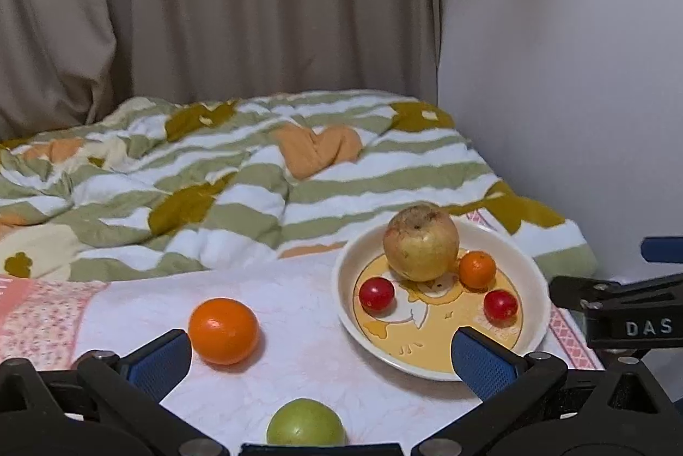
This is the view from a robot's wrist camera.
Suppose a light puff of air blows the small orange at <222, 326> slightly toward the camera's right. Do the small orange at <222, 326> and the small red fruit at <376, 292> end up further apart or closer together?
Answer: closer together
Keeping the small orange at <222, 326> visible while masking the small red fruit at <376, 292>, from which side of the image should a card slide in: right or left?
Answer: right
